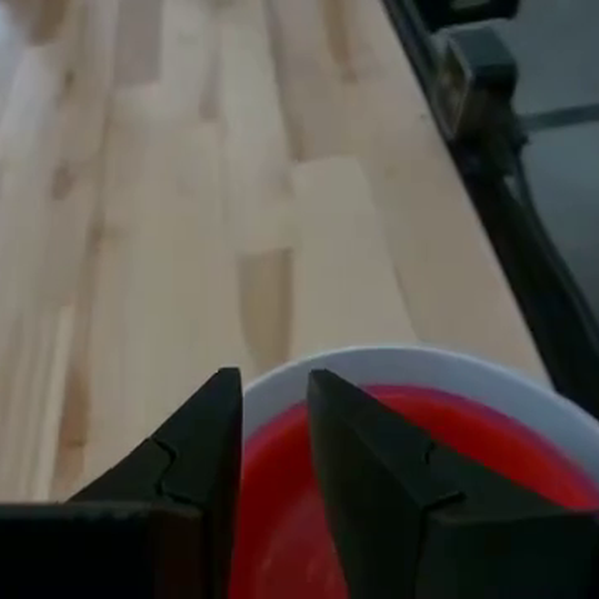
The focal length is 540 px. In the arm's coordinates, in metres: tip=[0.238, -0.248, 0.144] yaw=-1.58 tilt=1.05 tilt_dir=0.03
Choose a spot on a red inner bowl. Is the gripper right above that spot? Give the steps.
Red inner bowl: pixel (287, 566)
Spot straight below the gripper: (273, 527)
Offset right in the image ≈ 0.003 m
Offset up in the image ≈ -0.010 m
Image right, in the arm's axes = (cos(yaw), sin(yaw)) = (cos(-1.58), sin(-1.58)) = (-0.009, -1.000)
Image up, in the arm's axes = (-sin(yaw), cos(yaw)) = (1.000, -0.009)
Move = offset right × image right + offset up × image up = 0.003 × (-0.009, -1.000) + (-0.010) × (1.000, -0.009) = (-0.010, -0.003) m
New position = tip + move = (0.238, -0.248) + (-0.010, -0.003) = (0.228, -0.251) m
Distance to move = √((-0.010)² + (-0.003)²) = 0.010 m
Lined up (within 0.02 m)? 0.010 < 0.02, so yes
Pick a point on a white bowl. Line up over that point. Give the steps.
White bowl: pixel (381, 365)
Spot straight below the gripper: (273, 527)
Offset right in the image ≈ 0.043 m
Offset up in the image ≈ 0.054 m
Image right, in the arm's axes = (cos(yaw), sin(yaw)) = (cos(-1.58), sin(-1.58)) = (-0.009, -1.000)
Image up, in the arm's axes = (-sin(yaw), cos(yaw)) = (1.000, -0.009)
Move = offset right × image right + offset up × image up = 0.043 × (-0.009, -1.000) + 0.054 × (1.000, -0.009) = (0.054, -0.043) m
New position = tip + move = (0.238, -0.248) + (0.054, -0.043) = (0.292, -0.291) m
Distance to move = √(0.054² + (-0.043)²) = 0.069 m
Lined up before moving (within 0.02 m)? 0.069 ≥ 0.02, so no
